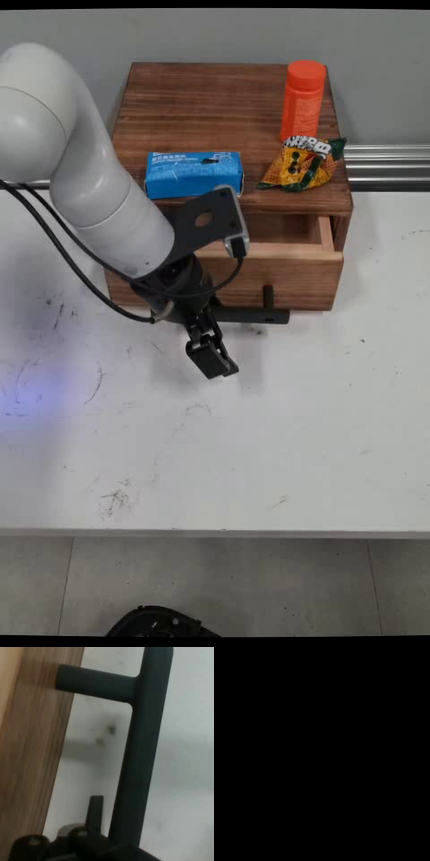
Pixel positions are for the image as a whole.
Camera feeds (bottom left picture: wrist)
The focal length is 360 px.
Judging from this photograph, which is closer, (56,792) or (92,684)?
(92,684)

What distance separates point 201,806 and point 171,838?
2.9 cm

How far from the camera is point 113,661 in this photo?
0.255 metres

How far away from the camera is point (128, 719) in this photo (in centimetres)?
24.9

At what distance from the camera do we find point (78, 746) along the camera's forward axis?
0.248 metres

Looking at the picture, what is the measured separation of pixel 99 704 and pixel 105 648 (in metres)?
0.042

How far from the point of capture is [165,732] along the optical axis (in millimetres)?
246

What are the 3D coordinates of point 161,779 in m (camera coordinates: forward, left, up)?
(0.242, -0.036, -0.017)

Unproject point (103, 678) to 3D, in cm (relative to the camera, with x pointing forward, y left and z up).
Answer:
(16.6, 0.2, 3.5)

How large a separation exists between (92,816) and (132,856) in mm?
46

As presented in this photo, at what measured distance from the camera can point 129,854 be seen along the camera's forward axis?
10.9 centimetres

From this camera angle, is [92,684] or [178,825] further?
[178,825]

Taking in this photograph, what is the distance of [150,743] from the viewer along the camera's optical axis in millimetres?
161

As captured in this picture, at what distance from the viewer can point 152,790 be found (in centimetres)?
24.2

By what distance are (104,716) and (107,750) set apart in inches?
0.93

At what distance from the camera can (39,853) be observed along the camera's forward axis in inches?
4.57

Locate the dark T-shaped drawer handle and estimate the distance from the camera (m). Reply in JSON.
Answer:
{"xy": [138, 746], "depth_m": 0.160}

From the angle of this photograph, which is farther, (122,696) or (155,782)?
(155,782)
